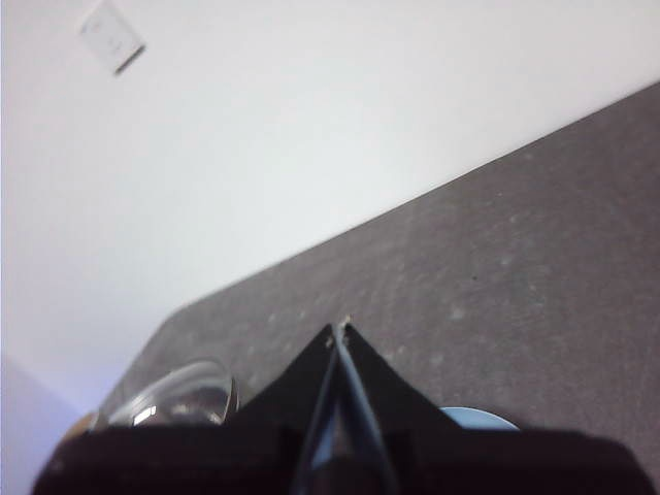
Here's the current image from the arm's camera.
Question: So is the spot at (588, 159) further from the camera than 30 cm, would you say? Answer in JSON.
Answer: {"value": true}

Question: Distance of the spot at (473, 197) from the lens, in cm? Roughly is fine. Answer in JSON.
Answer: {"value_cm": 70}

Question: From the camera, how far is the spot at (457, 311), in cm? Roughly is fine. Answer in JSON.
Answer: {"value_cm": 53}

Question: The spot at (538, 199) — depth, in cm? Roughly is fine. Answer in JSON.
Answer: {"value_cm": 60}

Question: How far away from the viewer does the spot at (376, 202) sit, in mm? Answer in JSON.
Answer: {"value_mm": 857}

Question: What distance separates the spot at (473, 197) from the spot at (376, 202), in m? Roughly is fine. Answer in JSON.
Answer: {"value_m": 0.20}

